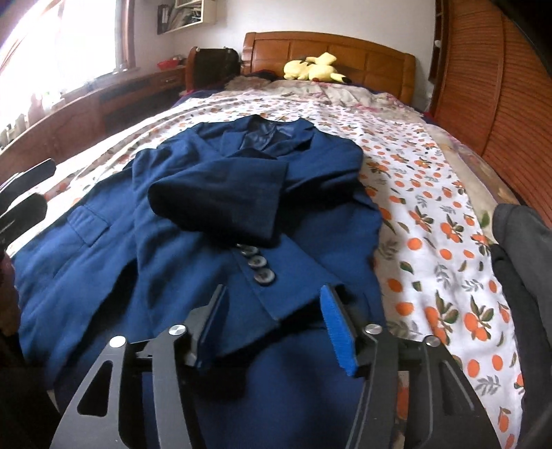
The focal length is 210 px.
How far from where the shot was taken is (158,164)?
34.5cm

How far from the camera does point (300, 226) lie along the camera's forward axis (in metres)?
0.23

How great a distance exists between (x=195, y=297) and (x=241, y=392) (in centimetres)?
7.4

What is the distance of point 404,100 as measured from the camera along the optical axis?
4.103 feet

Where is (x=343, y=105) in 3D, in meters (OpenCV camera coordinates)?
(0.359, -0.693, 0.939)

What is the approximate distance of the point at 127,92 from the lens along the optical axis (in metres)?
0.95

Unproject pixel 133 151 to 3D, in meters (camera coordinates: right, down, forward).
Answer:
(-0.374, -0.221, 0.434)

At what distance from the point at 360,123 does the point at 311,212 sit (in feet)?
1.86

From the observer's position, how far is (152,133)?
0.50 m

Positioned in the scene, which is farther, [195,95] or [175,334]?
[195,95]

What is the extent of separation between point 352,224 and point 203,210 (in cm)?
16.4

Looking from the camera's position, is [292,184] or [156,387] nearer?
[156,387]

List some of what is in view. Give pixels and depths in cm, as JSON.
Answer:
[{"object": "cuff buttons", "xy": [257, 266], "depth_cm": 16.4}]

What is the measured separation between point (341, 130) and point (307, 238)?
1.573 ft

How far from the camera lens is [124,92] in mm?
927

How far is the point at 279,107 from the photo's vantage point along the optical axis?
73.5cm

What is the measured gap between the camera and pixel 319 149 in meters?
0.36

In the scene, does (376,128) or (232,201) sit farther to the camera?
(376,128)
